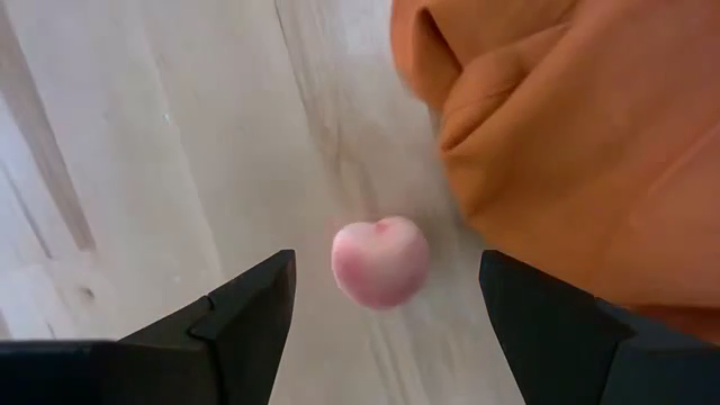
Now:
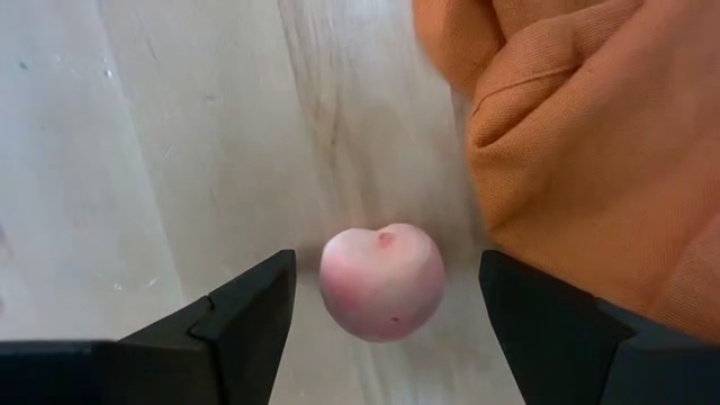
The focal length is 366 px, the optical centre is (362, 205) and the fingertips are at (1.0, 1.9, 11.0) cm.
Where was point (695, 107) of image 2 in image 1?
[627, 108]
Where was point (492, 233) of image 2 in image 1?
[469, 219]
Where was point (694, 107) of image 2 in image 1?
[626, 108]
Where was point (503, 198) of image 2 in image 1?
[472, 190]
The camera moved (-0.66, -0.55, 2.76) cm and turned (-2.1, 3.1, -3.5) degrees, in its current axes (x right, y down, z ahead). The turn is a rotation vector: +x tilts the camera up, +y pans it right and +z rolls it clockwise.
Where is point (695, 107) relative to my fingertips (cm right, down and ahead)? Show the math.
Same point in image 1: (627, 108)
Lens distortion: small
With the camera's turn undone = (627, 108) rotated by (2.1, -3.1, 3.5) degrees = (606, 113)
Disparity in x = 606 - 695 = -89 px
Pixels from centre = 606 - 362 = 244 px
Depth = (focal length * move right - pixels from centre * move ahead) / disparity = (366 * (-0.66) - 244 * 2.76) / (-89) = (-241.56 - 673.44) / (-89) = -915 / (-89) = 10.3 cm
Right of the camera = (x - centre x) * depth / focal length = (695 - 362) * 10.3 / 366 = 9.4 cm
Down from the camera = (y - centre y) * depth / focal length = (107 - 205) * 10.3 / 366 = -2.8 cm
From the fingertips = (right, down, depth) - fingertips = (9.4, -2.8, 10.3) - (1.0, 1.9, 11.0) = (8.4, -4.7, -0.7) cm
Between the fingers? no
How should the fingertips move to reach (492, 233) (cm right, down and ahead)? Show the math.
Same point in image 1: (469, 219)
Lens distortion: small
With the camera's turn undone = (469, 219) rotated by (2.1, -3.1, 3.5) degrees = (447, 211)
Disparity in x = 447 - 492 = -45 px
Pixels from centre = 447 - 362 = 85 px
Depth = (focal length * move right - pixels from centre * move ahead) / disparity = (366 * (-0.66) - 85 * 2.76) / (-45) = (-241.56 - 234.6) / (-45) = -476.16 / (-45) = 10.6 cm
Right of the camera = (x - centre x) * depth / focal length = (492 - 362) * 10.6 / 366 = 3.8 cm
Down from the camera = (y - centre y) * depth / focal length = (233 - 205) * 10.6 / 366 = 0.8 cm
From the fingertips = (right, down, depth) - fingertips = (3.8, 0.8, 10.6) - (1.0, 1.9, 11.0) = (2.8, -1.1, -0.4) cm
Between the fingers? maybe
